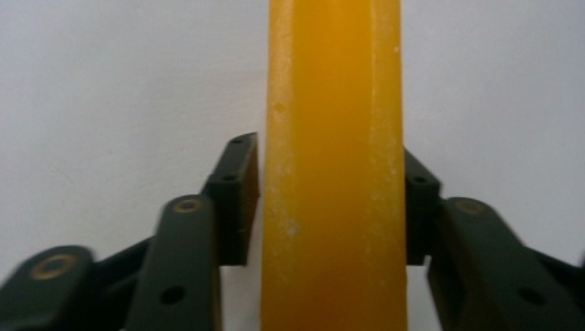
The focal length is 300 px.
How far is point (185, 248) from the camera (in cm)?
6.2
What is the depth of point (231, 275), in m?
0.12
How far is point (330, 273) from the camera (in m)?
0.07
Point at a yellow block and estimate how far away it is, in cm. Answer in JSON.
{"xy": [334, 271], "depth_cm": 6.9}
